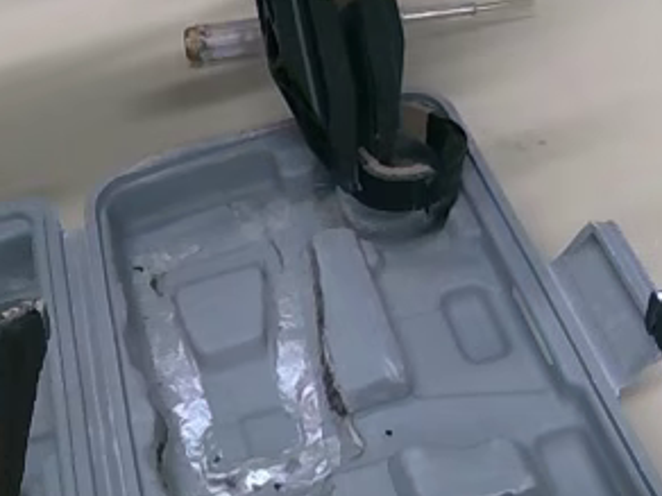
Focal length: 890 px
Give me the depth of point (622, 370). 22.1 cm.
What's the distance from my viewpoint to the screwdriver at (230, 41)? 32.9 cm.
distance from point (622, 370) to the screwdriver at (230, 41)? 18.6 cm.
Quick check: how far is point (345, 57) from point (107, 284)? 9.5 cm.
